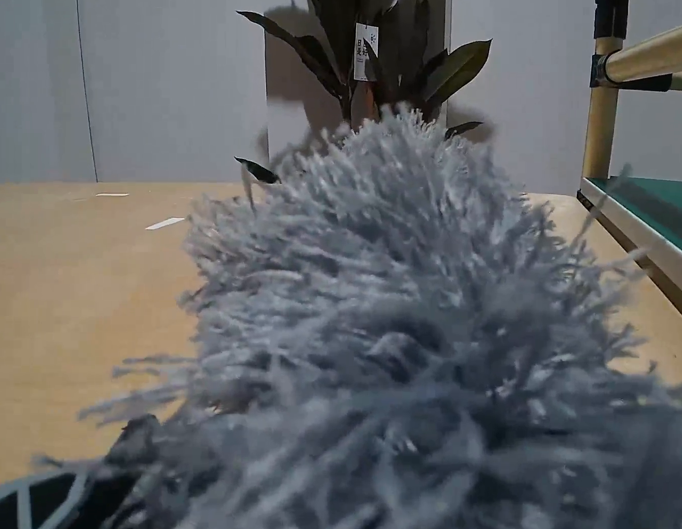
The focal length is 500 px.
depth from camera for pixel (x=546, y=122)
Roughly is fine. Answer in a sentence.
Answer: Pixel (x=546, y=122) sits about 5 ft away.
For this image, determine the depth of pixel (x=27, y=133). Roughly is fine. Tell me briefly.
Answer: 5 ft from the camera.
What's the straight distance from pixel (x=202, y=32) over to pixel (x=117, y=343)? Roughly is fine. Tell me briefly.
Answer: Around 5 ft, point to point.
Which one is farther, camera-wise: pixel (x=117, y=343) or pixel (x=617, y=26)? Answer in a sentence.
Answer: Pixel (x=617, y=26) is further.
